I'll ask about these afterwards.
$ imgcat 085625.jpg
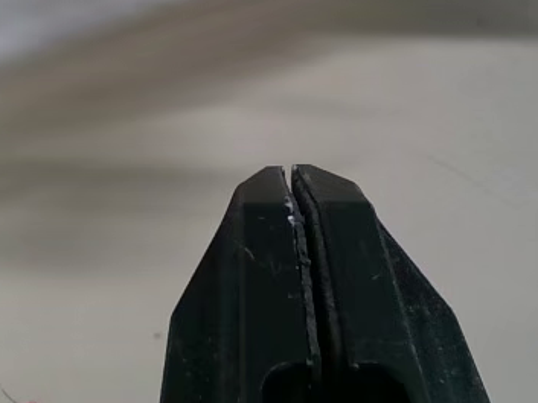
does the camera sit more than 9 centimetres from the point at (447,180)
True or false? true
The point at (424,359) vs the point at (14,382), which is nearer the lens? point at (424,359)
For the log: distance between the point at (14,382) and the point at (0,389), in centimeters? 0.4
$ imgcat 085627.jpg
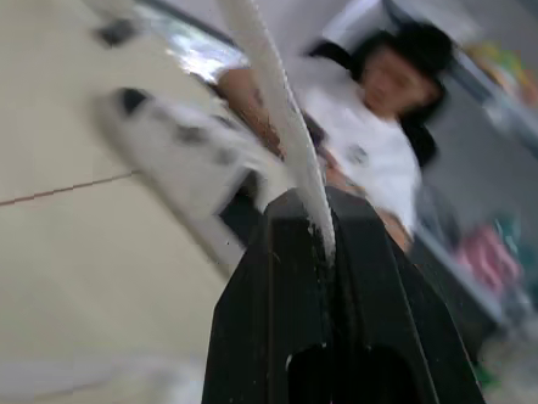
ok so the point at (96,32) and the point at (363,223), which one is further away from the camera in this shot point at (96,32)
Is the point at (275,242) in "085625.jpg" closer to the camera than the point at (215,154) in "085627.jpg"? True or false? true
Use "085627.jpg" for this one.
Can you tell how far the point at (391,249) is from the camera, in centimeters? 7.0
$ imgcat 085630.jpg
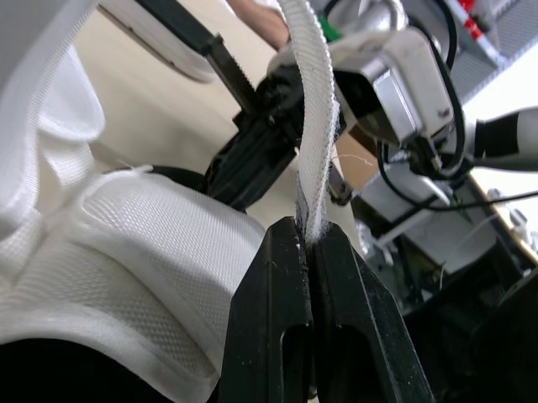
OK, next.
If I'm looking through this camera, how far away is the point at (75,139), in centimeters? 10.7
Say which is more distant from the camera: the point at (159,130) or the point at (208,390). point at (159,130)
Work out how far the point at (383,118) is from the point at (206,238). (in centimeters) 9.7
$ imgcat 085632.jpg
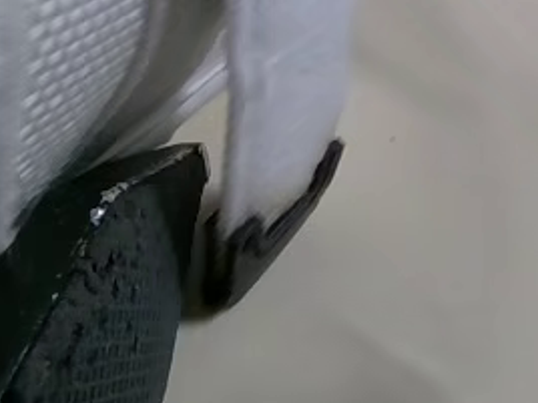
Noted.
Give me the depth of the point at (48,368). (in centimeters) 6.3
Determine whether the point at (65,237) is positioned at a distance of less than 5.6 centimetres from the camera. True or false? false
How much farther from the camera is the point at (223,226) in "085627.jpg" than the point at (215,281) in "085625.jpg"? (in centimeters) 30.9
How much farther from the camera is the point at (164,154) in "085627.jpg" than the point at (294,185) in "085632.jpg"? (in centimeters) 28.8
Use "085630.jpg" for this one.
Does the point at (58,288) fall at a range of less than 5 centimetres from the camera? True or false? false
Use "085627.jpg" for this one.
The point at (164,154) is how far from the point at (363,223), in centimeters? 33.2
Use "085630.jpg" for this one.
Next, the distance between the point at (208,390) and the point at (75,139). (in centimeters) 8.6
